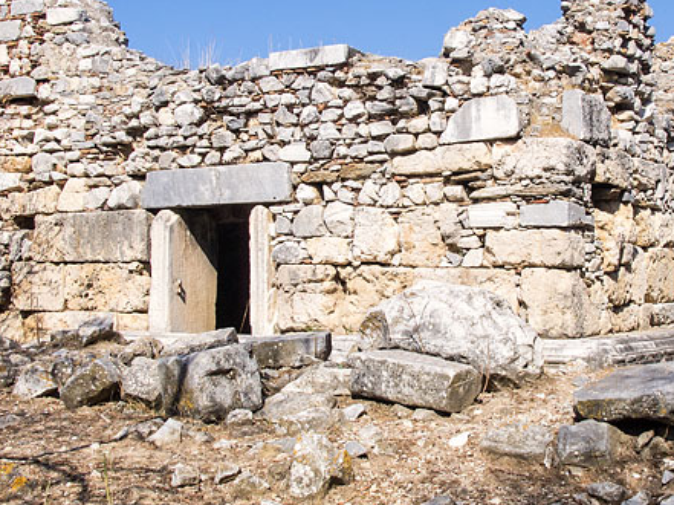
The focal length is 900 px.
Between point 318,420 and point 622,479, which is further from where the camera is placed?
point 318,420

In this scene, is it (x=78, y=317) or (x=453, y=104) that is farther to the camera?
(x=78, y=317)

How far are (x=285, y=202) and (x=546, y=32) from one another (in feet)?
9.06

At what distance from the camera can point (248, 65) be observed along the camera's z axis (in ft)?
27.3

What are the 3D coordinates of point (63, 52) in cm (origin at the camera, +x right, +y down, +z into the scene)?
(-279, -205, 941)

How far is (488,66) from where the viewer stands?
23.7ft

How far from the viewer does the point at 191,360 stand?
6219 mm

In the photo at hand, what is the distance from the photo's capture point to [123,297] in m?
9.03

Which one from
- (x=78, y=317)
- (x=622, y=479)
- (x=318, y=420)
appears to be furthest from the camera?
(x=78, y=317)

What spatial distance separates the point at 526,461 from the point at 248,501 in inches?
61.1

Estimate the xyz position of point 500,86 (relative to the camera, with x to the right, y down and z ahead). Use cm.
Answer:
(133, -136, 718)

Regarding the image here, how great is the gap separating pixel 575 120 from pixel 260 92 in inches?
115

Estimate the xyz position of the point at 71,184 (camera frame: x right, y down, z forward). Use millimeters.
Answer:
(-2685, -701, 9384)

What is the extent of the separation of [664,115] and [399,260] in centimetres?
319

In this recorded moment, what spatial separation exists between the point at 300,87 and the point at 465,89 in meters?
1.57

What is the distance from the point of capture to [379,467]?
200 inches

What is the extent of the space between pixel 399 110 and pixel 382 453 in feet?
11.0

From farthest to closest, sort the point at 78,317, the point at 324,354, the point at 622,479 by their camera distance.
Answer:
1. the point at 78,317
2. the point at 324,354
3. the point at 622,479

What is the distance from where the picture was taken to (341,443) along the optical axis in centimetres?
532

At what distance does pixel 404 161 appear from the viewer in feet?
25.0

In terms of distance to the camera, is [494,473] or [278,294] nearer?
[494,473]

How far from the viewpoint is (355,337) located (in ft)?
25.0

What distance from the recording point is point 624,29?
309 inches
